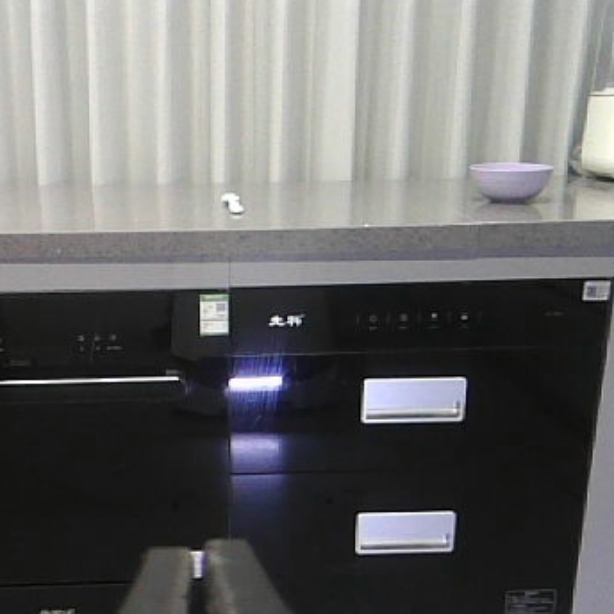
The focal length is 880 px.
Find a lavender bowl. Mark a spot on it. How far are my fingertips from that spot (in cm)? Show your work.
Where the fingertips would meet: at (192, 599), depth ~ 12.0 cm
Lavender bowl: at (513, 179), depth ~ 144.1 cm
Forward = object depth - fingertip depth = 144.1 - 12.0 = 132.1 cm
Right of the fingertips ~ 52.2 cm
Down from the fingertips ~ -35.4 cm
Straight-line distance = sqrt(forward**2 + right**2 + down**2) = sqrt(132.1**2 + 52.2**2 + (-35.4)**2) = 146.4 cm
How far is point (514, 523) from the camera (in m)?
1.468
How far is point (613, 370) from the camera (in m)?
1.378
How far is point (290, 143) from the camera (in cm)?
187.3
